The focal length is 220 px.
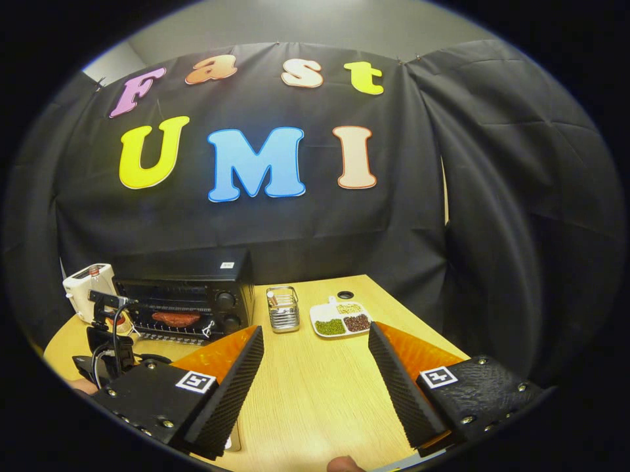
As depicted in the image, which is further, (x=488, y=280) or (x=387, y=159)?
(x=387, y=159)

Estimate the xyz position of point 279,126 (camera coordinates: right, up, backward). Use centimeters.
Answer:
(-12.8, 45.3, -66.1)

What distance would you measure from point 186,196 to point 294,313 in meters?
0.567

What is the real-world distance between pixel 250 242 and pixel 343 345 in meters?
0.482

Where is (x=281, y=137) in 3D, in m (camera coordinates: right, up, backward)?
(-0.119, 0.400, -0.668)

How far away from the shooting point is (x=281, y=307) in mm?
477

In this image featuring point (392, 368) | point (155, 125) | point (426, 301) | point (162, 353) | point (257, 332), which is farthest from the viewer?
point (426, 301)

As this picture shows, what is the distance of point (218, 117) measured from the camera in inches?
23.64

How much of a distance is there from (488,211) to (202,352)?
876 mm

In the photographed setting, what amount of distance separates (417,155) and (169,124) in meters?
1.020

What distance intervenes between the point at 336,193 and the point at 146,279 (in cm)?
66.1

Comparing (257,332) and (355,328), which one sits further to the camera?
(355,328)

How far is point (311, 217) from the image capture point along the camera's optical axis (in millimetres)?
733

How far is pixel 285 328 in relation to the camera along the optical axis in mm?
452

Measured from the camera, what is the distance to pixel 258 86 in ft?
2.010

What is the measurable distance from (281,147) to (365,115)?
1.304 ft

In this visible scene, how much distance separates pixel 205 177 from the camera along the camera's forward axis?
632 mm

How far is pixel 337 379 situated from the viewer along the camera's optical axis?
29.5 cm

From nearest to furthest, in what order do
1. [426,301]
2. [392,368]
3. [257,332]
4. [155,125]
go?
[392,368] → [257,332] → [155,125] → [426,301]

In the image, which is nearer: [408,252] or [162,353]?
[162,353]

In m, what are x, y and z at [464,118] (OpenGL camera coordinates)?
(0.647, 0.580, -0.597)

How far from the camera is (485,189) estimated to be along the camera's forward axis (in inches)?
22.92

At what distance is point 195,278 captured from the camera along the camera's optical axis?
0.364m
